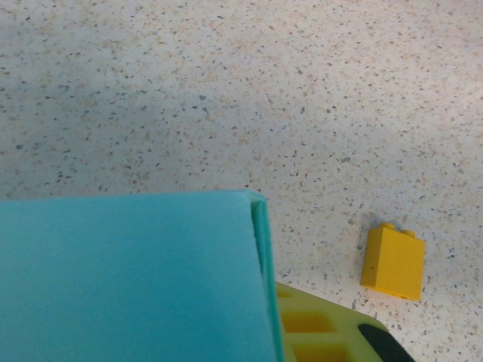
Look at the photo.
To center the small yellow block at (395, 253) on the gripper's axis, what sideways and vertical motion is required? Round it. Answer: right 0.09 metres, down 0.05 metres
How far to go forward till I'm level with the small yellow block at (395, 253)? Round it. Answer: about 0.08 metres
